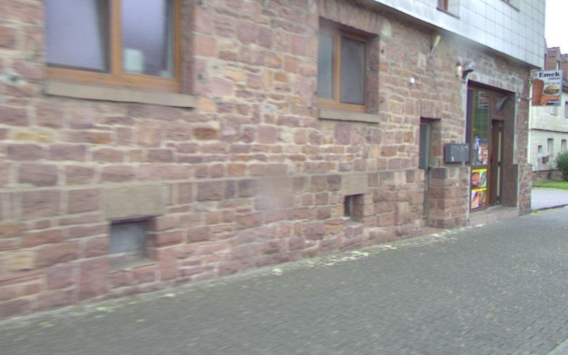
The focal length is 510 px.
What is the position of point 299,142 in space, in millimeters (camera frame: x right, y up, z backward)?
(191, 441, -6729)

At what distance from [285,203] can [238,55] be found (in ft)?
6.01

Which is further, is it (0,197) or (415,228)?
(415,228)

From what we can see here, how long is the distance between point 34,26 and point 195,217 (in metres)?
2.36

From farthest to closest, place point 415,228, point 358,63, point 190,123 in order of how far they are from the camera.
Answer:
point 415,228 → point 358,63 → point 190,123

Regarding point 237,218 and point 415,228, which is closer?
point 237,218

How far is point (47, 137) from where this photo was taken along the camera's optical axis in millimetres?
3986

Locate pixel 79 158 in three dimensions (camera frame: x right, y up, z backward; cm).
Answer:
(-178, 16, -423)

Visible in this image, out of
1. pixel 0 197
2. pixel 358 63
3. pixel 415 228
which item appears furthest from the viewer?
pixel 415 228

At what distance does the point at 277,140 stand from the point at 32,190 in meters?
3.24

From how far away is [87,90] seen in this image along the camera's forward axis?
4.21 m

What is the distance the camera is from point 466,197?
1105 centimetres

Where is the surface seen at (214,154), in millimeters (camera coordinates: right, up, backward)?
(-760, 239, -5536)

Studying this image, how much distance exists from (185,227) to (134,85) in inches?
57.9

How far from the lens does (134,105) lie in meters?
4.68

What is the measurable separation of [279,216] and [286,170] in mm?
602

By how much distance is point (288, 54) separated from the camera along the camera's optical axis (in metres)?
6.47

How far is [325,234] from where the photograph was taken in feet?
23.3

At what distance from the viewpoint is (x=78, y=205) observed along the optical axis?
4136 mm

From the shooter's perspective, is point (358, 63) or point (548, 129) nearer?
point (358, 63)

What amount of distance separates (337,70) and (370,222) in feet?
7.48

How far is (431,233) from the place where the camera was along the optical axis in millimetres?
9592

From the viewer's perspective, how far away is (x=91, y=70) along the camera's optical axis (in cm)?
453
